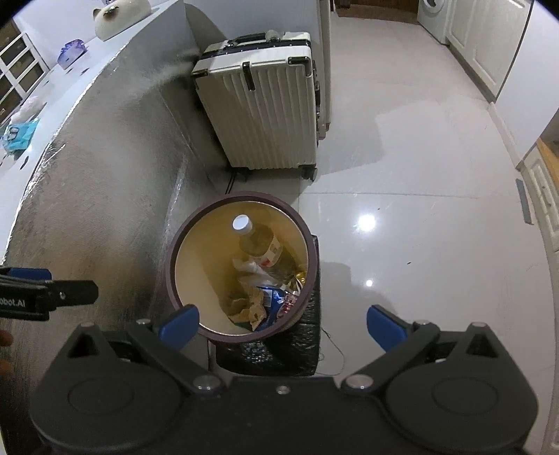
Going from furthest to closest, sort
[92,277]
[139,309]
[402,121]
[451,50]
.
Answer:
[451,50] > [402,121] > [139,309] > [92,277]

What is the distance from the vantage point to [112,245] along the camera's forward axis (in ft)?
1.304

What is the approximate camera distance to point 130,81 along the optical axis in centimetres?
38.1

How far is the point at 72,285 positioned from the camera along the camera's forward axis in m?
0.137

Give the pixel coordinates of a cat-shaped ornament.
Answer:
(120, 17)

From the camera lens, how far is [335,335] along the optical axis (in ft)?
2.617

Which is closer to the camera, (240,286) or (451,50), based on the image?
(240,286)

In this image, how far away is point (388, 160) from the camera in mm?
1012

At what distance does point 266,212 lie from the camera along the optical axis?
44.6cm

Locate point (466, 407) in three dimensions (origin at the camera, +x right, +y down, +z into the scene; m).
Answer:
(0.040, 0.037, 0.039)

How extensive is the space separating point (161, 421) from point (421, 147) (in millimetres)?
1267

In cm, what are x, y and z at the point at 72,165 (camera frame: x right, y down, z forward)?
(-32.5, -11.8, 28.4)

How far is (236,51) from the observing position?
59.2 cm

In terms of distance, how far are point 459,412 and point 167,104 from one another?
702 mm

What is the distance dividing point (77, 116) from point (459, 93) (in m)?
1.808

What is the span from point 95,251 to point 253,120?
0.610 m

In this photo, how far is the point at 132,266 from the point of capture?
455 mm

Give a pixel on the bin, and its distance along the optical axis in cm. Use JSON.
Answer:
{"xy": [310, 252], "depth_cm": 37.7}

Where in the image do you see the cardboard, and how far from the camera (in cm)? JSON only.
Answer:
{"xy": [244, 304], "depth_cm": 55.1}

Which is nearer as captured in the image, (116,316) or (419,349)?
(419,349)
